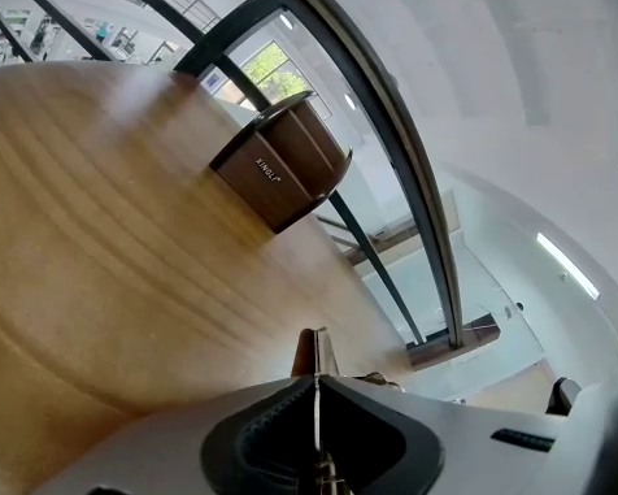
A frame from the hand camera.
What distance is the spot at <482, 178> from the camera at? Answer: Approx. 174.7 cm
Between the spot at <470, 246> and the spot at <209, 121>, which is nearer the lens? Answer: The spot at <209, 121>
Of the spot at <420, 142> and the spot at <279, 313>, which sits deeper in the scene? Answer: The spot at <420, 142>
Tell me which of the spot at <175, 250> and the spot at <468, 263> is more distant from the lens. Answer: The spot at <468, 263>
